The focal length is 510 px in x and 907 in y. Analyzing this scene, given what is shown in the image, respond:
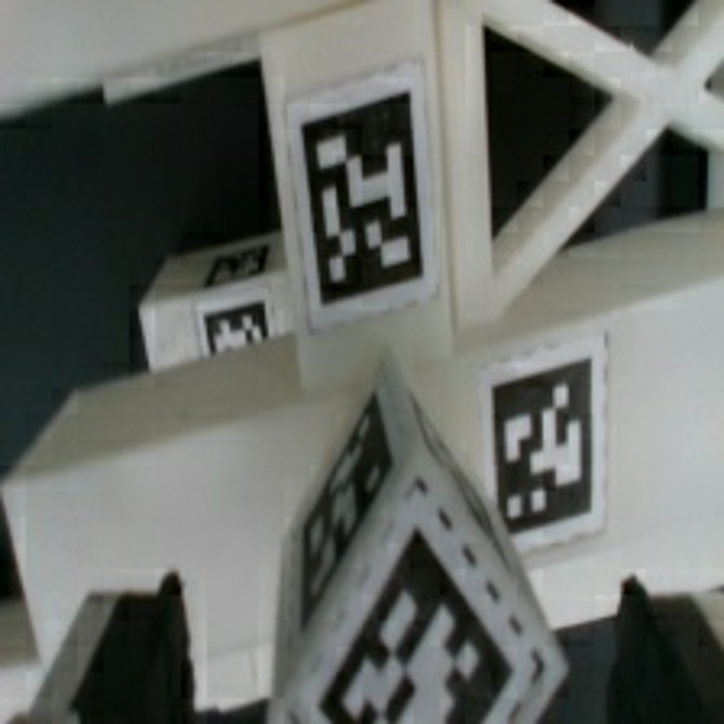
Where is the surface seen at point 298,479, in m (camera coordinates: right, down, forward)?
(-0.014, 0.015, 0.107)

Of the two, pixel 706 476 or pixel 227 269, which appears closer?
pixel 706 476

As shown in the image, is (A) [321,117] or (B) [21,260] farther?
(B) [21,260]

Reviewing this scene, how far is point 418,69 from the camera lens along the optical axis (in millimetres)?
96

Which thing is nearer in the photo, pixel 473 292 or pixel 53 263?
pixel 473 292

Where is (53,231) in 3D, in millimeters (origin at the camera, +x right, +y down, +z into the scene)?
(-117, -26, 190)

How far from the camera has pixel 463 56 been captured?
10.1 centimetres

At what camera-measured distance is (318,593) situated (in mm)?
79

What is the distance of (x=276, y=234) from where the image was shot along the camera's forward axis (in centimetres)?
19.4

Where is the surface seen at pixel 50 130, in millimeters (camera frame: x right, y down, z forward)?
(-114, -46, 184)

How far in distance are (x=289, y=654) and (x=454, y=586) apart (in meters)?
0.03

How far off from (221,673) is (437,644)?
6.4 centimetres

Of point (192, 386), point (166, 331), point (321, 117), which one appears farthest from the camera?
point (166, 331)

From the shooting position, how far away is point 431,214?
0.10m

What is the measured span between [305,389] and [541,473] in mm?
53

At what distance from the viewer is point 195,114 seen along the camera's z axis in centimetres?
18.4

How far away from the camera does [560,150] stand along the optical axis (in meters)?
0.19

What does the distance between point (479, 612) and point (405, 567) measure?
12mm

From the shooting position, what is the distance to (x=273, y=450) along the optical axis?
10.6 centimetres

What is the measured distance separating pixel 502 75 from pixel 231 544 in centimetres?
13.6

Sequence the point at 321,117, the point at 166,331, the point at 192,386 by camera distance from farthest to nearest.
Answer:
the point at 166,331 → the point at 192,386 → the point at 321,117

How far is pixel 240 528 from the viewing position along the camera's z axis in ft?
0.36
